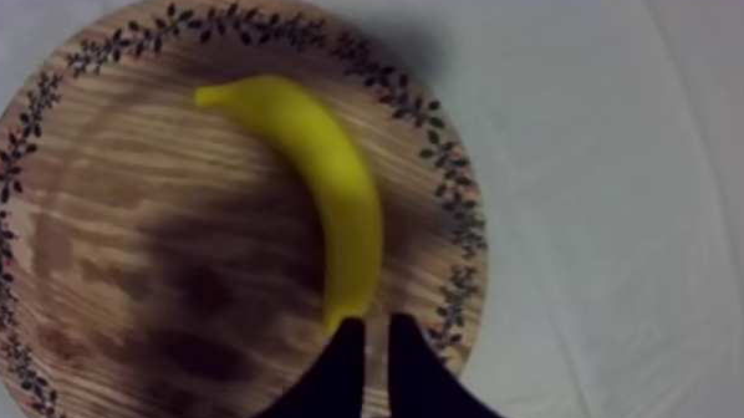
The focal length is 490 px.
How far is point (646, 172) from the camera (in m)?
0.32
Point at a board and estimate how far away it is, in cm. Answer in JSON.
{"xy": [101, 235], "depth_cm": 22.5}
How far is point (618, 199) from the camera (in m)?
0.32
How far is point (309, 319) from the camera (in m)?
0.26
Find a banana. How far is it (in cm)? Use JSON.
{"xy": [324, 192], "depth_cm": 23.0}
